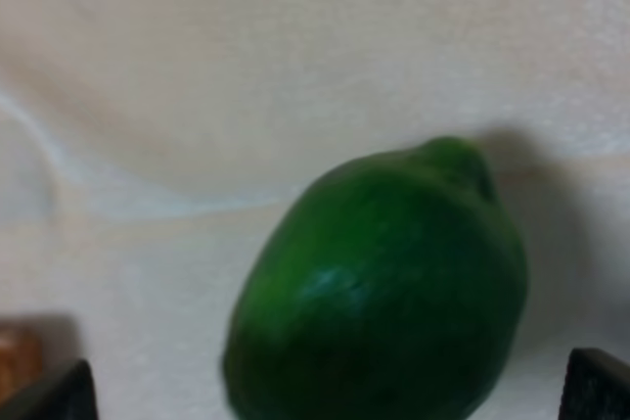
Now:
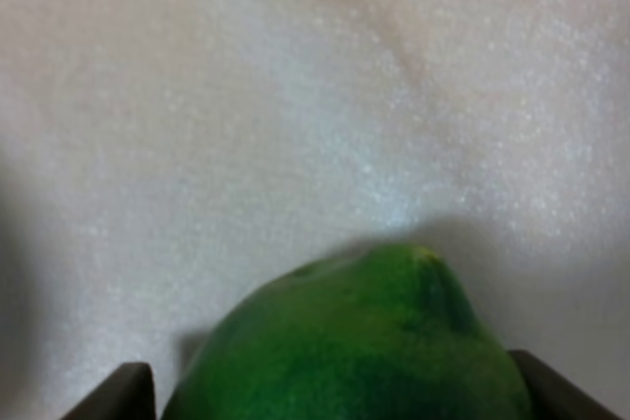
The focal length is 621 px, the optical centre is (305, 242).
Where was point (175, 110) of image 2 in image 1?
out of view
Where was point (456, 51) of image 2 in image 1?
out of view
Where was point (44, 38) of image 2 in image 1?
out of view
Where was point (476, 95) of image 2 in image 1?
out of view
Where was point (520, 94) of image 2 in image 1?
out of view
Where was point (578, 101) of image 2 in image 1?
out of view
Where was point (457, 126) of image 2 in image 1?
out of view
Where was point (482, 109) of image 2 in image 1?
out of view
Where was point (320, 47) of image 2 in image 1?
out of view
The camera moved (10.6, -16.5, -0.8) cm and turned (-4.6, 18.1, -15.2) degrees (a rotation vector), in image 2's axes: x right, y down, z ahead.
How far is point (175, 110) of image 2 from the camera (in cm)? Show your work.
In image 1: out of view, so can't triangulate
Depth: about 12.9 cm
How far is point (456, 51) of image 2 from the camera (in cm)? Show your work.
In image 1: out of view, so can't triangulate
Depth: about 12.5 cm
